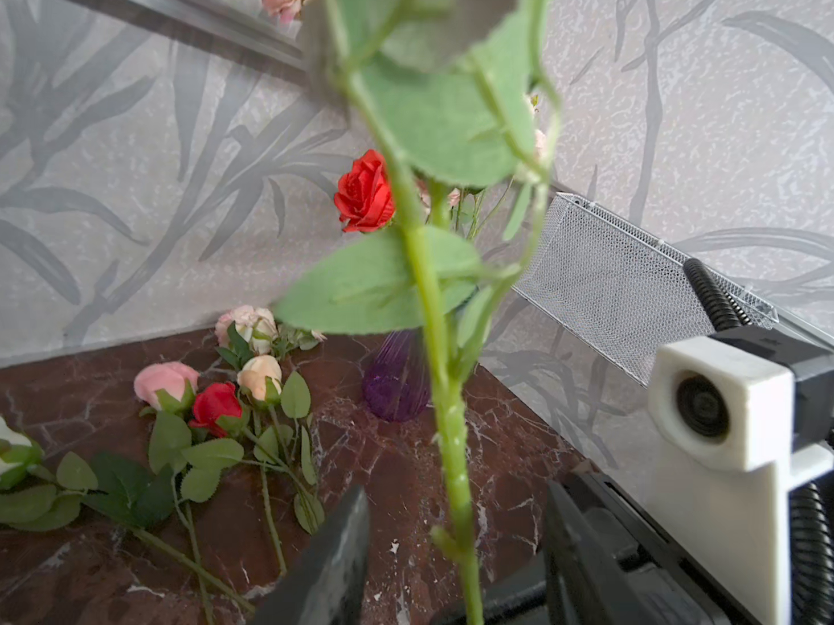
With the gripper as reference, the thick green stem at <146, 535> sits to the left.
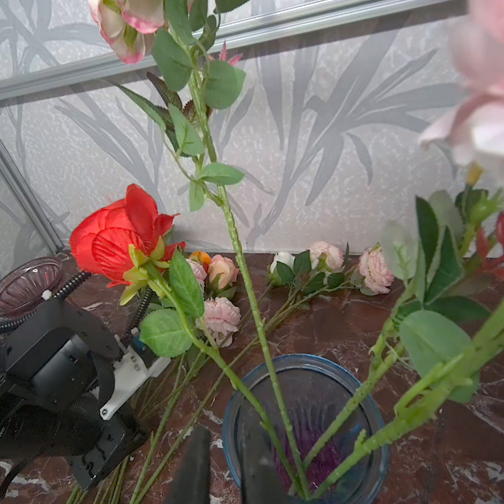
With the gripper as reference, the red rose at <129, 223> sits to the left.
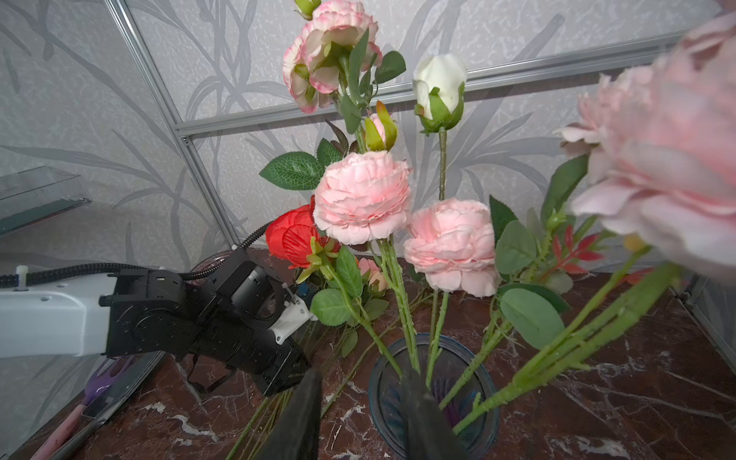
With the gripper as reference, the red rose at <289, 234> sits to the left.
